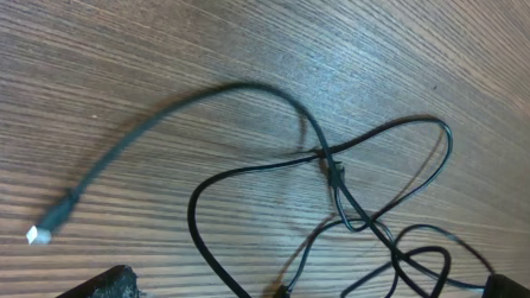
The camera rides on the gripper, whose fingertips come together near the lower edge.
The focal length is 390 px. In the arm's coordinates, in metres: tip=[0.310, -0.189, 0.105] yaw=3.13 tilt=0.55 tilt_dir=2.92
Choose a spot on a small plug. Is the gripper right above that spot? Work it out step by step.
Small plug: pixel (55, 219)
Going straight down, the gripper lands at: (182, 107)
Gap right in the image ≈ -0.066 m
Gap up in the image ≈ -0.042 m
Image right, in the arm's axes = (cos(yaw), sin(yaw)) = (cos(3.13), sin(3.13)) = (-1.000, 0.012)
Image up, in the arm's axes = (-sin(yaw), cos(yaw)) = (-0.012, -1.000)
Move = gap right × image right + gap up × image up = -0.066 × (-1.000, 0.012) + (-0.042) × (-0.012, -1.000) = (0.067, 0.041) m
New position = tip + move = (0.310, -0.189) + (0.067, 0.041) = (0.377, -0.148) m
Distance to move = √(0.067² + 0.041²) = 0.079 m
Lined up (within 0.02 m)? 0.079 ≥ 0.02, so no
